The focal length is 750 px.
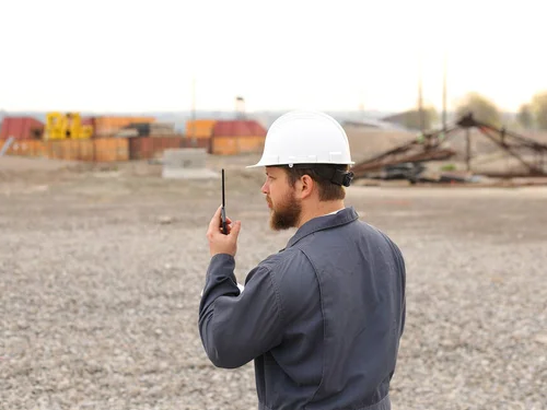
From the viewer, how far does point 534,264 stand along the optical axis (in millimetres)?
11789

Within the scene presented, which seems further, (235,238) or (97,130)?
(97,130)

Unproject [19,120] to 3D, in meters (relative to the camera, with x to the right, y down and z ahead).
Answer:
(-17.38, -5.76, 51.36)

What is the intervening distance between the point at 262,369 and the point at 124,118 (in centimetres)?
5324

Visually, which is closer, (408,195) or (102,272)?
(102,272)

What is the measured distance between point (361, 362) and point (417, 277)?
8.36 m

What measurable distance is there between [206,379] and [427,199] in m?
16.4

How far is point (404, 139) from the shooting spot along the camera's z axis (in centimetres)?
7023

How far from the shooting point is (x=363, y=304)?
241 centimetres

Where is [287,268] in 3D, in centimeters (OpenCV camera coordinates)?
(4, 19, 228)

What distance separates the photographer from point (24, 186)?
25907 millimetres

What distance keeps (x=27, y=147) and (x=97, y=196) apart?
2749 centimetres

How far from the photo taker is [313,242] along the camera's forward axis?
2368mm

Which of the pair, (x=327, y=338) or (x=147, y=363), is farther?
(x=147, y=363)

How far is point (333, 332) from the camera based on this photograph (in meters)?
2.35

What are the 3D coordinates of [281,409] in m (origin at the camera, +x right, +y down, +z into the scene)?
(0.03, 0.66, 2.43)

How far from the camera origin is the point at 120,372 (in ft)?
21.3

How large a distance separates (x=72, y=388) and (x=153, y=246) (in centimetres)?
711

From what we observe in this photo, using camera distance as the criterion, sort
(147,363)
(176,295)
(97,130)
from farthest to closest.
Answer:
(97,130)
(176,295)
(147,363)

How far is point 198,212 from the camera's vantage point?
60.7 ft

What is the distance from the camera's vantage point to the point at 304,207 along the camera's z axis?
96.2 inches

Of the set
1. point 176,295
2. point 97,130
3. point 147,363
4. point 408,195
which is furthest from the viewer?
point 97,130

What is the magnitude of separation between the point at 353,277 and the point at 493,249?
11.4 metres
